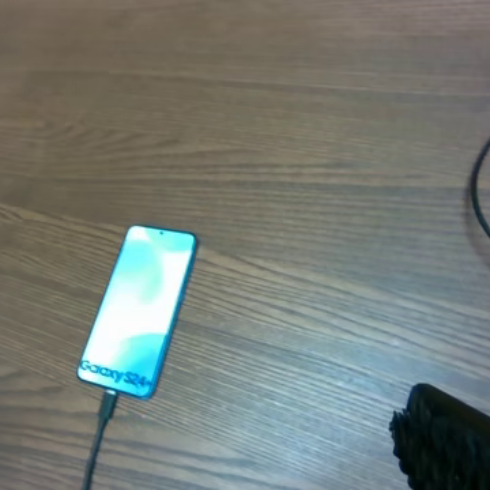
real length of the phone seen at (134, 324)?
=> 15.6 cm
